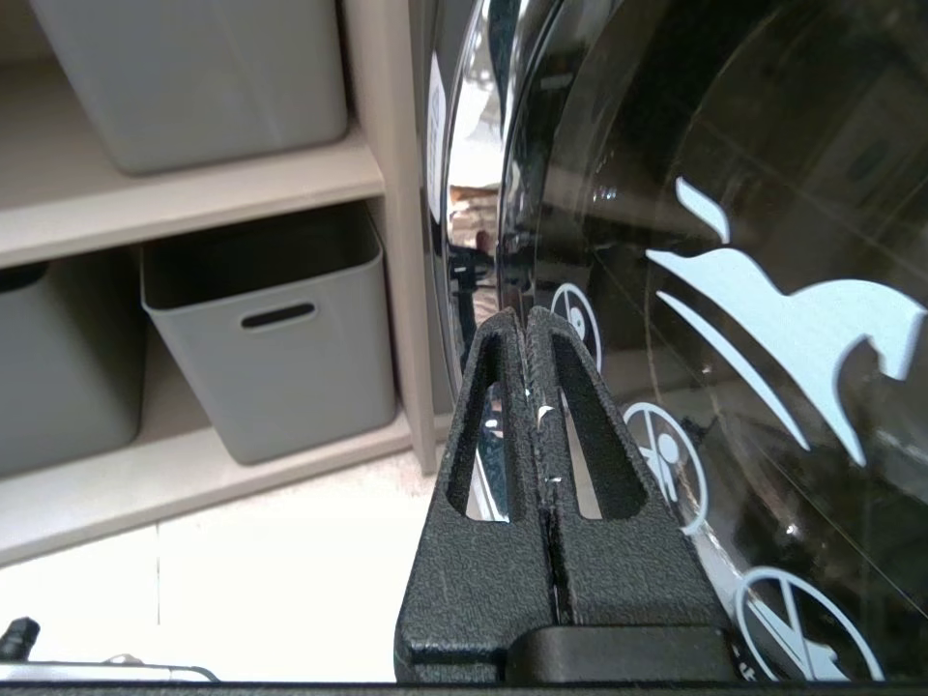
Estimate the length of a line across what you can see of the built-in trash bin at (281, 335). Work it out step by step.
Actual size ~ 24.1 cm
Opposite edges: (175, 357), (387, 315)
Size in the image = sqrt((387 - 175)**2 + (357 - 315)**2) = 216 px
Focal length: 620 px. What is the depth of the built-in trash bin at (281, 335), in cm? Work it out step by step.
Distance = focal length * actual size / size in the image = 620 * 24.1 / 216 = 69.2 cm
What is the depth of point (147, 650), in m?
0.727
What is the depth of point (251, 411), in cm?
78.4
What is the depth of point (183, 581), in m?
0.793
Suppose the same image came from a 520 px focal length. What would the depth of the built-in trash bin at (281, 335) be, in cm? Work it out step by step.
Distance = focal length * actual size / size in the image = 520 * 24.1 / 216 = 58.0 cm
